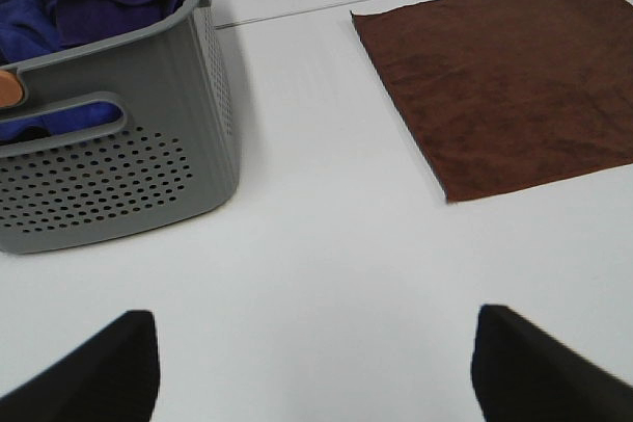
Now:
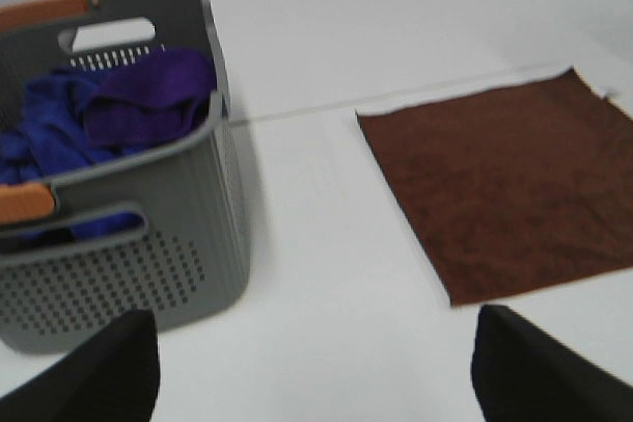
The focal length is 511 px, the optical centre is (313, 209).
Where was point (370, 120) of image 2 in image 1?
[366, 19]
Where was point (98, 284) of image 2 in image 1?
[79, 181]
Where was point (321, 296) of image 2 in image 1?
[314, 198]
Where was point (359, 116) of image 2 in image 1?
[354, 16]
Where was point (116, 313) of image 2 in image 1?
[101, 211]
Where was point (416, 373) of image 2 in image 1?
[410, 269]
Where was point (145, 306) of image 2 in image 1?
[131, 205]
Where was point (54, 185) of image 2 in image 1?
[19, 70]
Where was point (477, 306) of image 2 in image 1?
[474, 204]
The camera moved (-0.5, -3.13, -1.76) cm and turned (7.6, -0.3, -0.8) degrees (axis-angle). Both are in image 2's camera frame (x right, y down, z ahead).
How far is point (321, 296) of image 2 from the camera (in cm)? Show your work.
Match in image 1: (314, 198)
Lens distortion: small
Without the rotation = (314, 198) rotated by (-7.6, 0.3, 0.8) degrees = (316, 266)
Disparity in y = 266 - 296 = -30 px
Pixels from centre = 266 - 209 = 57 px
Depth = (focal length · move down - pixels from centre · move ahead) / disparity = (511 · (-3.13) - 57 · (-1.76)) / (-30) = (-1599.43 - (-100.32)) / (-30) = -1499.11 / (-30) = 50.0 cm
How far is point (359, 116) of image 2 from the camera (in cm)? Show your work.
Match in image 1: (354, 16)
Lens distortion: small
Without the rotation = (354, 16) rotated by (-7.6, 0.3, 0.8) degrees = (357, 91)
Disparity in y = 91 - 116 = -25 px
Pixels from centre = 91 - 209 = -118 px
Depth = (focal length · move down - pixels from centre · move ahead) / disparity = (511 · (-3.13) - (-118) · (-1.76)) / (-25) = (-1599.43 - 207.68) / (-25) = -1807.11 / (-25) = 72.3 cm
